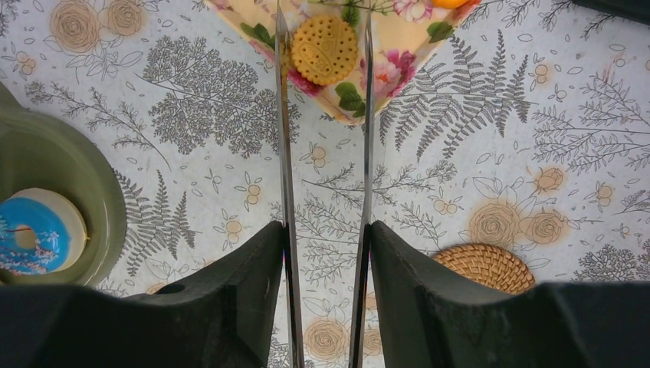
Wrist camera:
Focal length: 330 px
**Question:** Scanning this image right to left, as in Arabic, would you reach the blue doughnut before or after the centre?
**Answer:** After.

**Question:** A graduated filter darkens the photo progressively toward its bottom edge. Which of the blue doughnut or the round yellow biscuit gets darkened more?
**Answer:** The blue doughnut.

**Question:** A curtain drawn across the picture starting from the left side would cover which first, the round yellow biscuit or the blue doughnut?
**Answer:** The blue doughnut.

